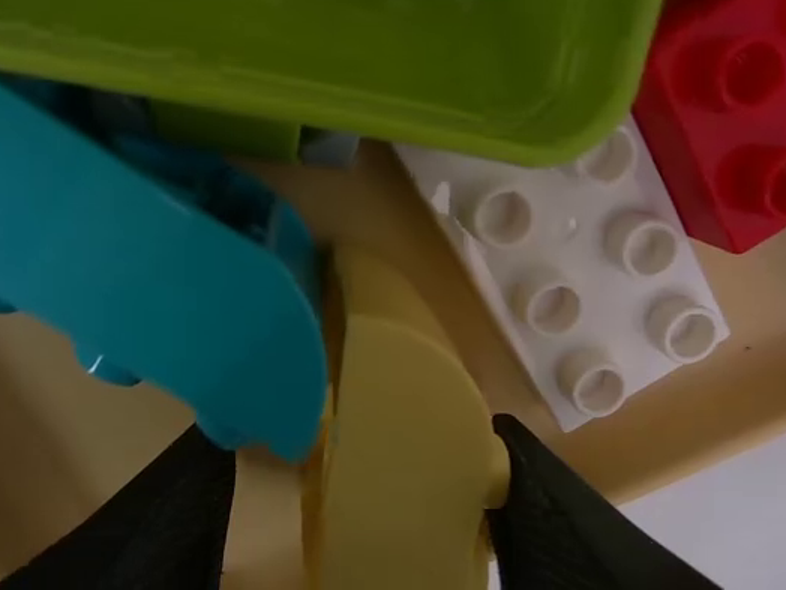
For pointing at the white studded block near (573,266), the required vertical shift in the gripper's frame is up.
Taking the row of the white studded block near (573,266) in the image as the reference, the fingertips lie below it.
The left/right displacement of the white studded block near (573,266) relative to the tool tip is 3.3 cm right.
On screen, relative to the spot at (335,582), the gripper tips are higher.
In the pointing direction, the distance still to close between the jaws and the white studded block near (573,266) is 0.7 cm.
